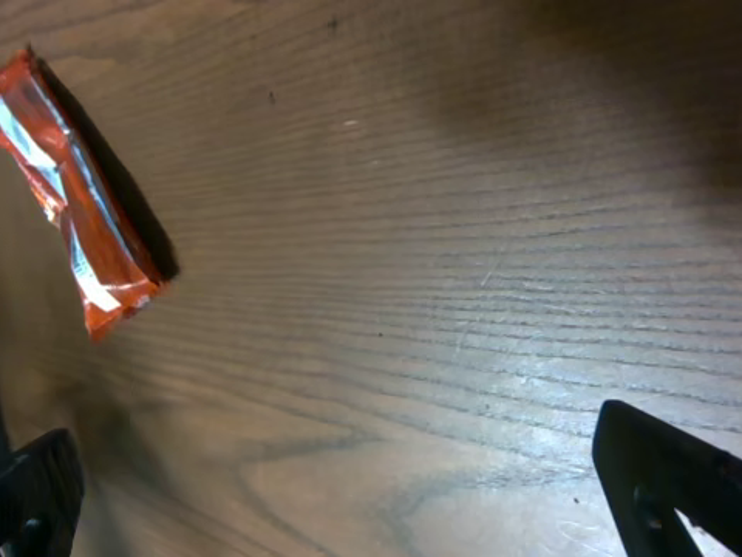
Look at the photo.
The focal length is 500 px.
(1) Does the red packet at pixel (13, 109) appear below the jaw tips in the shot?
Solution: no
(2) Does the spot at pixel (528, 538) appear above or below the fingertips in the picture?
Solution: below
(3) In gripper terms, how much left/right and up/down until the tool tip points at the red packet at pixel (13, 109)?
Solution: 166 millimetres left, 42 millimetres up
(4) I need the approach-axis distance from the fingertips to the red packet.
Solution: roughly 203 millimetres
